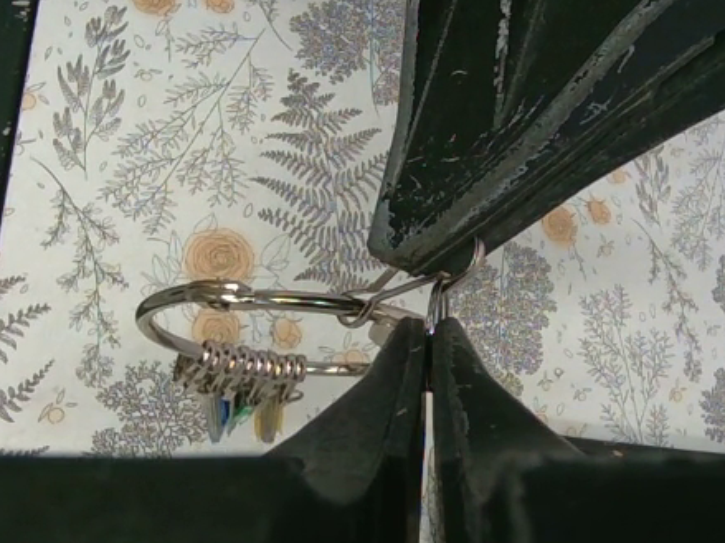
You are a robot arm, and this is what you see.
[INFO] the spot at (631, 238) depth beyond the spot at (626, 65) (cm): 40.5
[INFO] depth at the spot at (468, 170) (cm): 13.7
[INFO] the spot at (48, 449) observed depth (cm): 37.8
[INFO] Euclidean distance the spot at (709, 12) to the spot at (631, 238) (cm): 43.9
